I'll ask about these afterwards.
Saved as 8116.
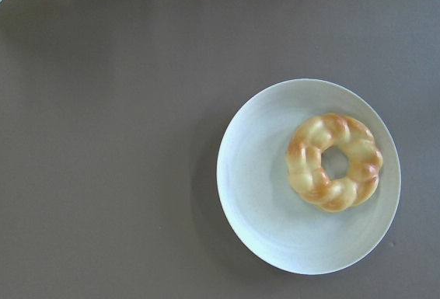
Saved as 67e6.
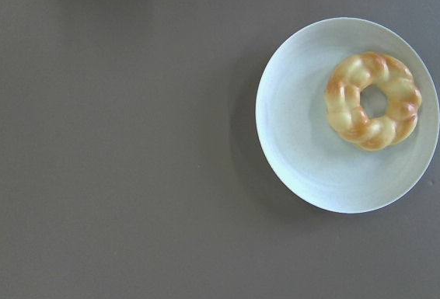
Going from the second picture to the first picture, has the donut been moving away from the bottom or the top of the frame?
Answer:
The top
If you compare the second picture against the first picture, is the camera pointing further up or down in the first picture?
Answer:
Up
